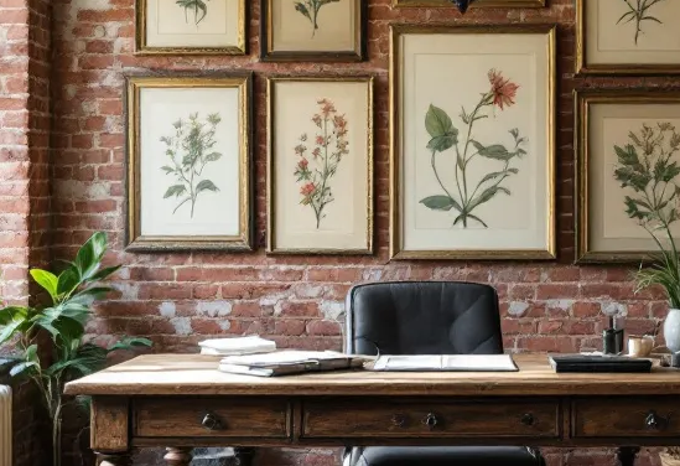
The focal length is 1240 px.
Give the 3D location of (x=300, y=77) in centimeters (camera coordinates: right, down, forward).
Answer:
(-18, -70, 559)

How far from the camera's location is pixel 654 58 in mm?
5445

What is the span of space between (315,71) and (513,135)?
3.09ft

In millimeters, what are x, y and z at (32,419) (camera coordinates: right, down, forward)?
(-1361, 828, 5659)

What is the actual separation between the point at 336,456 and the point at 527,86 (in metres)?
1.87

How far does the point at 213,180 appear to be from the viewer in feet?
18.5

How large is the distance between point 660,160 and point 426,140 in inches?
41.5

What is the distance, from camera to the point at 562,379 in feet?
12.2

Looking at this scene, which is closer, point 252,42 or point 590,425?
point 590,425

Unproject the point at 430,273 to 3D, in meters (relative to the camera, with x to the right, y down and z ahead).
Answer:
(0.41, 0.18, 5.60)

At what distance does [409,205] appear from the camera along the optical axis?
18.3 feet

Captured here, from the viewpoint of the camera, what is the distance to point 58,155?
227 inches

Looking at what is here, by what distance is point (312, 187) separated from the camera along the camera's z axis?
5612 millimetres

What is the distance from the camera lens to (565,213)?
217 inches

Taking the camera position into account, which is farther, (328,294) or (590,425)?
(328,294)

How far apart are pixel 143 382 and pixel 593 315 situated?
2.45 m

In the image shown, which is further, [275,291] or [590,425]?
[275,291]

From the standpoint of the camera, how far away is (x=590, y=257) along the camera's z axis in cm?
547

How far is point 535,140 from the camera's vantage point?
550cm

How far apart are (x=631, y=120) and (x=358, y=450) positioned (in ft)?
6.73

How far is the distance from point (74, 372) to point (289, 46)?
5.69 ft
